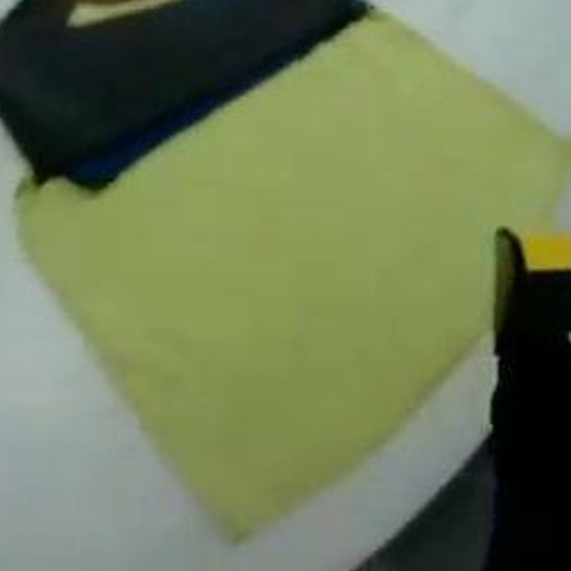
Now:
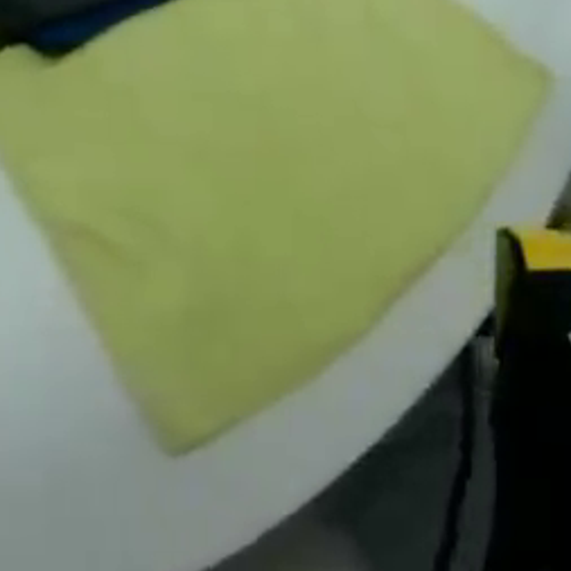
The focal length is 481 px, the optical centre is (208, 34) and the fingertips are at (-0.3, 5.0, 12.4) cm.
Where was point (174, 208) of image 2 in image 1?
[221, 334]
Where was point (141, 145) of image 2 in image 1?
[185, 276]
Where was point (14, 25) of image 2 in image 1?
[51, 157]
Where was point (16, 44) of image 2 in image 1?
[55, 177]
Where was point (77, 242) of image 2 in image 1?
[134, 375]
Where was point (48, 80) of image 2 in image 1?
[89, 214]
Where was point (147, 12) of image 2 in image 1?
[182, 132]
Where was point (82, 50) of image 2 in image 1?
[120, 180]
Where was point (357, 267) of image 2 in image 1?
[393, 370]
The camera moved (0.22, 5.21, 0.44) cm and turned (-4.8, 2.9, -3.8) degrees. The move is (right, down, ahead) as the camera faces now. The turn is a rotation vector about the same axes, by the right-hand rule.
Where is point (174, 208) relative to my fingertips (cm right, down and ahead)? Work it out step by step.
Match in image 1: (221, 334)
Lens distortion: too large to triangulate
Depth by eye ≈ 22.2 cm
Right of the camera ≈ -1.6 cm
Down from the camera ≈ 8.5 cm
From the fingertips = (right, down, depth) − fingertips = (-1.6, 8.5, 22.2) − (-0.3, 5.0, 12.4) = (-1.3, 3.5, 9.8) cm
Between the fingers? no
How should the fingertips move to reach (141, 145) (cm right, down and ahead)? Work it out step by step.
Match in image 1: (185, 276)
Lens distortion: too large to triangulate
Depth by eye ≈ 24.5 cm
Right of the camera ≈ -3.5 cm
Down from the camera ≈ 5.8 cm
From the fingertips = (right, down, depth) − fingertips = (-3.5, 5.8, 24.5) − (-0.3, 5.0, 12.4) = (-3.2, 0.8, 12.1) cm
Between the fingers? no
